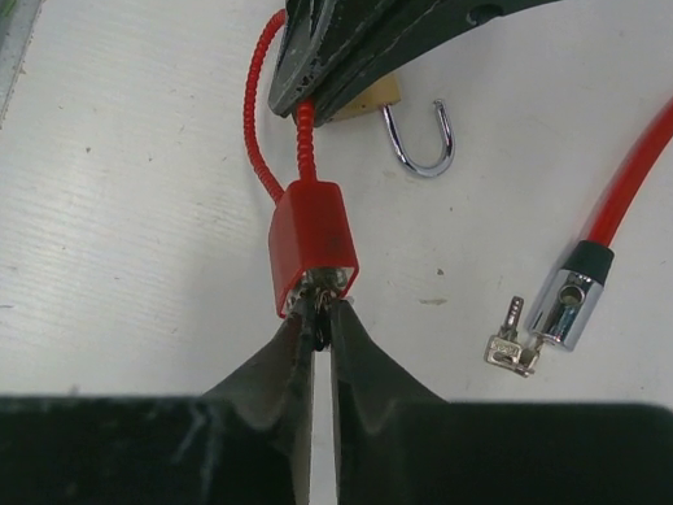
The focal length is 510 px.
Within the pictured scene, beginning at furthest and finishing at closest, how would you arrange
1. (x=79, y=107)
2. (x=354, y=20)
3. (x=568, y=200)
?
(x=568, y=200) > (x=79, y=107) > (x=354, y=20)

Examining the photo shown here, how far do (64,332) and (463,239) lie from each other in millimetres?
211

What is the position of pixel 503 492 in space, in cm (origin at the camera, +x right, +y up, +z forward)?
(1.0, -1.5, 3.1)

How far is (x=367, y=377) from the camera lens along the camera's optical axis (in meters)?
0.088

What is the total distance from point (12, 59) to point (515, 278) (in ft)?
0.931

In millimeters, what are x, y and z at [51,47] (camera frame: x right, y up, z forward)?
(-137, 99, 239)

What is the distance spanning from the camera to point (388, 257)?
273mm

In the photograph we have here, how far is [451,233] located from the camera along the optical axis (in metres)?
0.280

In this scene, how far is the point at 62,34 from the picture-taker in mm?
240

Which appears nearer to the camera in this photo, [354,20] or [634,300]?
[354,20]

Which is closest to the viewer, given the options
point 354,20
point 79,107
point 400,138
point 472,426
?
point 472,426

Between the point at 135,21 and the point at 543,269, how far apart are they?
256 mm

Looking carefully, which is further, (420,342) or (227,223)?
(420,342)

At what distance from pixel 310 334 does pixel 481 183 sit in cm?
20.0

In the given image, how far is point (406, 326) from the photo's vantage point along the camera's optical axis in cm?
27.5

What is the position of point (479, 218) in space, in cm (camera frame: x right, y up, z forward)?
(8.0, 1.9, 28.4)

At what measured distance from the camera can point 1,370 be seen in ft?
0.766

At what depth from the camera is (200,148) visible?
0.830ft

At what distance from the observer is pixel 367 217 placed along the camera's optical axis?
0.888 feet

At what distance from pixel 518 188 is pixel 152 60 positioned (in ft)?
0.683

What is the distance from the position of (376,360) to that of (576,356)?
9.55 inches

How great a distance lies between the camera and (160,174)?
0.249 m

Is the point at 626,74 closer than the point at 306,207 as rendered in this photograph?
No
